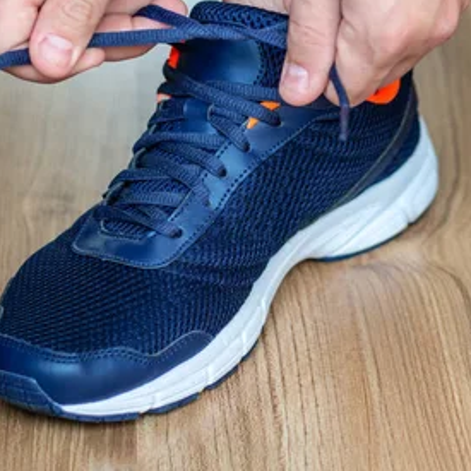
Q: How far into the scene is the shoe toe cap at (72, 369), counting from the camera?
A: 784mm
Q: Along the viewing direction, how far away is the navy blue sneaker at (204, 230)?
A: 835mm
Q: Could a parallel gripper set to 40mm close around the navy blue sneaker at (204, 230)?
A: no
